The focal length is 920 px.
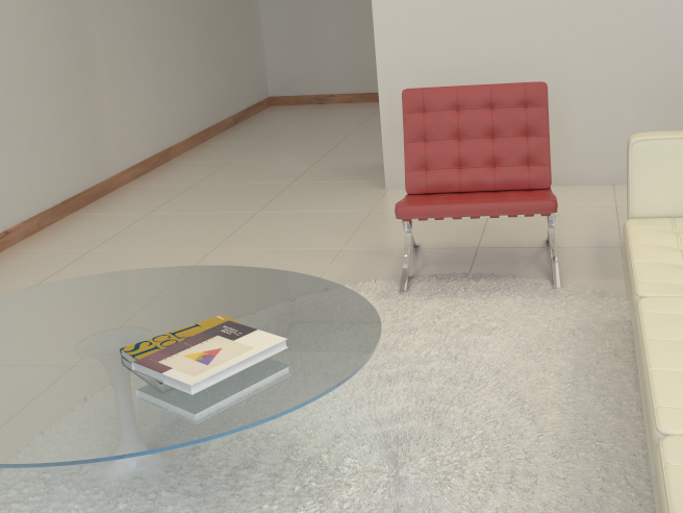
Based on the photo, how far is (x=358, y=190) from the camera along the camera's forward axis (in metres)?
5.85

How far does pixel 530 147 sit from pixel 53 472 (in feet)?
8.17

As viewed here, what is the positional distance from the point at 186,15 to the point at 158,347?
541 centimetres

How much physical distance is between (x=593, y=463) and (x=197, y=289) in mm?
1394

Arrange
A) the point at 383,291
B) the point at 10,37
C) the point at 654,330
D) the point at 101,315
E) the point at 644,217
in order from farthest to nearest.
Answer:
the point at 10,37
the point at 383,291
the point at 644,217
the point at 101,315
the point at 654,330

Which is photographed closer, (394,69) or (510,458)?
(510,458)

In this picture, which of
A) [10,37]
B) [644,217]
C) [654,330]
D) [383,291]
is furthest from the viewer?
[10,37]

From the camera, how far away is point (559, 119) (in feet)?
17.7

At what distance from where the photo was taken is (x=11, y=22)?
17.4ft

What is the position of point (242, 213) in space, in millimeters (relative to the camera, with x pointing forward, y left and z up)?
(5568, 591, 261)

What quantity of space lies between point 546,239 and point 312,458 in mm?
2127

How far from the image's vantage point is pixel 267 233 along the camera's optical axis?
513 cm

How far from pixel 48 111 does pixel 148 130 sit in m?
1.29

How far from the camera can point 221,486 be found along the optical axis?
2.73 meters

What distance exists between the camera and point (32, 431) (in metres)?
2.31

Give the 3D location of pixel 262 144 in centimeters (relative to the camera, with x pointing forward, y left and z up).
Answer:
(754, 64, 92)

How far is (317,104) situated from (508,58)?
163 inches

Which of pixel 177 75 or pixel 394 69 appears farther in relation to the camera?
pixel 177 75

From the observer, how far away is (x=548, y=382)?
313 centimetres

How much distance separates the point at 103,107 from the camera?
6.28 metres

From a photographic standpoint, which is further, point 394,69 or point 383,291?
point 394,69

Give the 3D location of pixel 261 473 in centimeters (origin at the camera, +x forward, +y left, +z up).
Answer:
(277, 23, -63)

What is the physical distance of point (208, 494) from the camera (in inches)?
106
